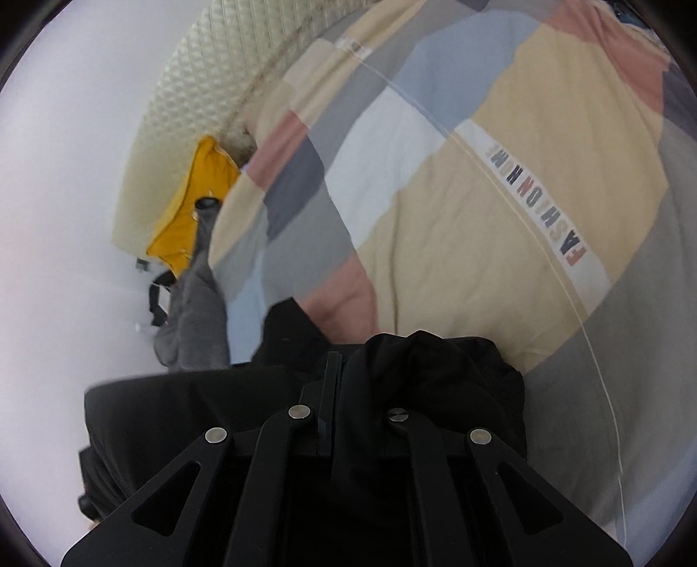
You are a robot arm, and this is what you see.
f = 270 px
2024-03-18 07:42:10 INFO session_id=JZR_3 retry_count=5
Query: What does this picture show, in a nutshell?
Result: It shows a gripper with black fabric in front of a bed covered in a multicoloured patchwork print.
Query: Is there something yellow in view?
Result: Yes, there is a yellow piece of fabric on the left.
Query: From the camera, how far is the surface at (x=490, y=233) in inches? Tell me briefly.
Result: 8.0in from the camera.
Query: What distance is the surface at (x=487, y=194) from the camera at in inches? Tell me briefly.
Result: Approximately 8.3in.
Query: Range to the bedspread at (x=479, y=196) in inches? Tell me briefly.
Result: It's 8.6in away.
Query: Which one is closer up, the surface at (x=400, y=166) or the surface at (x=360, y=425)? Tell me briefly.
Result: The surface at (x=360, y=425), I think.
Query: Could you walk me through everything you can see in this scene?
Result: A patchwork-patterned cover in beige, grey, blue, white and dusty red is spread across what looks like a bed, with a quilted cream surface behind it. Yellow and grey fabric items lie near a pale wall on the left. In the foreground, the dark arms of a gripper sit in front of some black fabric.
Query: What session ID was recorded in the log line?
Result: JZR_3
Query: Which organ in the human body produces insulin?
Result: The pancreas
